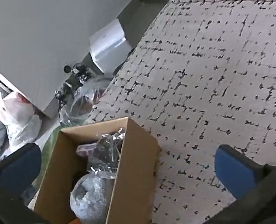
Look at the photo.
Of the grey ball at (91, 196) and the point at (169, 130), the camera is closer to the grey ball at (91, 196).
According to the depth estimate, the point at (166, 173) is 17.8 inches from the camera.
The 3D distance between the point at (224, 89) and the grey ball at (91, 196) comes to 10.7 inches.
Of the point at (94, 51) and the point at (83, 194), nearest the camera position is the point at (83, 194).
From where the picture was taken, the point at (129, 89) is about 23.7 inches away.
